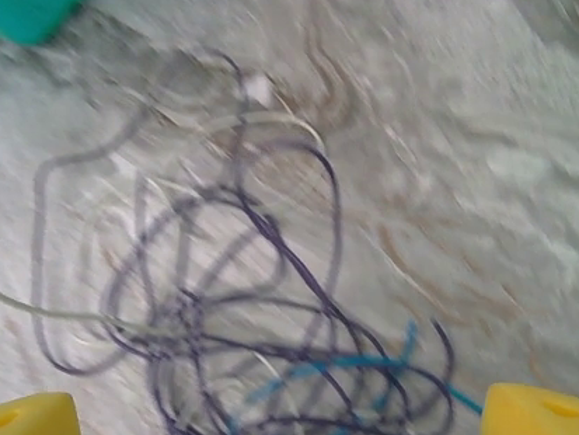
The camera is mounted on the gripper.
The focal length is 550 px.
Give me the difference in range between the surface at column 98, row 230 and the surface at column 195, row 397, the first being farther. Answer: 2.0 inches
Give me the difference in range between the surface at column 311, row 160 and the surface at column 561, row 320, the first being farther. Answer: 2.3 inches
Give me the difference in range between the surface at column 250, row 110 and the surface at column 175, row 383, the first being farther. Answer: 2.2 inches
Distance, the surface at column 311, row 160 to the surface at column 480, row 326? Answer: 4.1 inches
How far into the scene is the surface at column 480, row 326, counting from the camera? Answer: 8.0 inches
